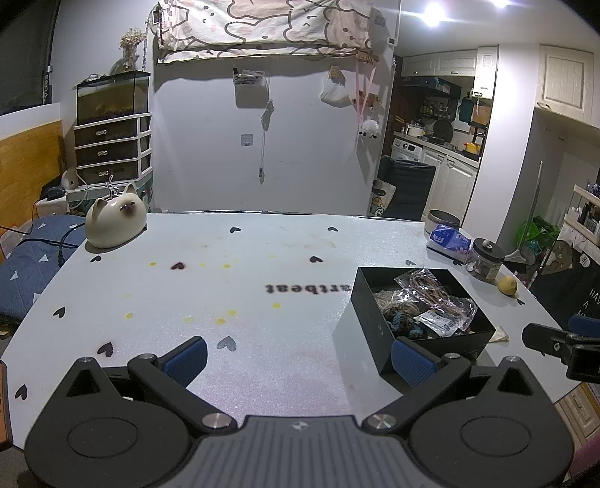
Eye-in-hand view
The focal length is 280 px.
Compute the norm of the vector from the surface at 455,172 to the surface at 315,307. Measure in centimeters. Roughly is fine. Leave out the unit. 229
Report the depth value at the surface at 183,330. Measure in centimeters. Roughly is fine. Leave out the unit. 40
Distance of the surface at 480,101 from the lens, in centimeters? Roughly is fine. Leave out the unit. 166
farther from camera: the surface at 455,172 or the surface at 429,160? surface at 429,160
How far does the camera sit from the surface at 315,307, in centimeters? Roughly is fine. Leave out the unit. 49
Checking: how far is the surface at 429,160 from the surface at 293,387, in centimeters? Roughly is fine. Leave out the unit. 280
